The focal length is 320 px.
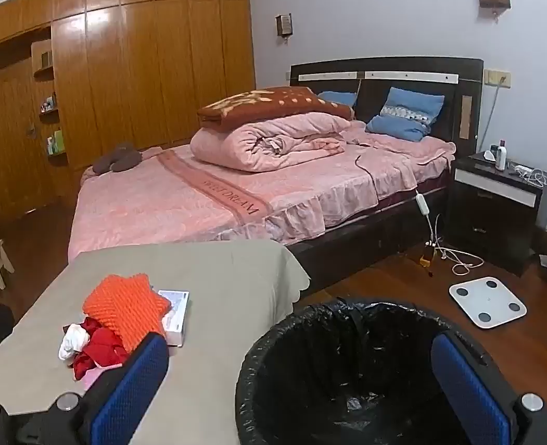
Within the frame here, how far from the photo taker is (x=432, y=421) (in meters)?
0.35

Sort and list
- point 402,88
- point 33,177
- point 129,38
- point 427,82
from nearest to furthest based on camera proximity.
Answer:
point 427,82
point 402,88
point 129,38
point 33,177

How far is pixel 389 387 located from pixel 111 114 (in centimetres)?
342.8

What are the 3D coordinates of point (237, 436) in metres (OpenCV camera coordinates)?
(-0.047, 0.244, 0.305)

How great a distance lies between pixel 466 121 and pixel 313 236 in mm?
1177

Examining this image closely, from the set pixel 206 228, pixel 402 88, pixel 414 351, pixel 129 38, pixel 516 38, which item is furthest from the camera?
pixel 129 38

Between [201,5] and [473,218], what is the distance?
11.196ft

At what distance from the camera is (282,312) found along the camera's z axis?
22.58 inches

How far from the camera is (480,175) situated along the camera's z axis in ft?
4.15

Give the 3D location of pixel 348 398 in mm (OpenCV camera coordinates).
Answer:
(123, 296, 469)

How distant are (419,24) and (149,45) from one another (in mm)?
2633

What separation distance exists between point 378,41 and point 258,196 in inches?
64.86

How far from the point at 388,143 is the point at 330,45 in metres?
1.31

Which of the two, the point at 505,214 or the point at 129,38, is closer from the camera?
the point at 505,214

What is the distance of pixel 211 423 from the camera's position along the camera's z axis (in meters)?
0.32

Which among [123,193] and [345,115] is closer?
[123,193]

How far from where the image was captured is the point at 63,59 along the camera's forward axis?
7.940 ft

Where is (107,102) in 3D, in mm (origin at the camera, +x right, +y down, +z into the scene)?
(-1746, -1269, 2857)

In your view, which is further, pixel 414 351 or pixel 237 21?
pixel 237 21

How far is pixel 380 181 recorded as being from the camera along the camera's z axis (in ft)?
4.39

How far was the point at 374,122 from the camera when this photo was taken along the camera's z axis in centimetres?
183.9

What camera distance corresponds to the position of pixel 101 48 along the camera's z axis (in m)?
2.59

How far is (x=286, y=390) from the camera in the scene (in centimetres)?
39.6
